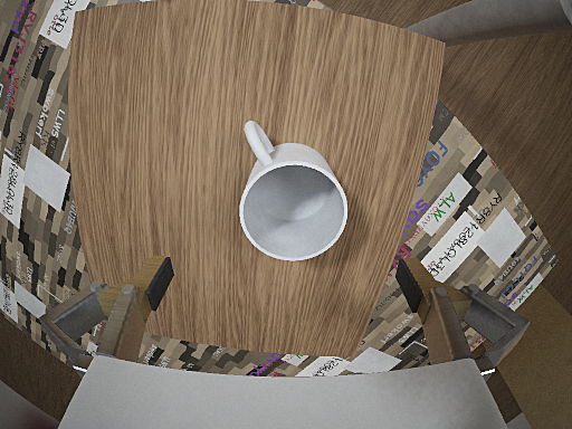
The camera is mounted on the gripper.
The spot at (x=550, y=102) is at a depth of 97.9 cm.
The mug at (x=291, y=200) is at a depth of 31.6 cm.
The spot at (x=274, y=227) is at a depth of 30.0 cm.
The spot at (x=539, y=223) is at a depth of 124.9 cm.
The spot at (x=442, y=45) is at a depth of 24.9 cm.
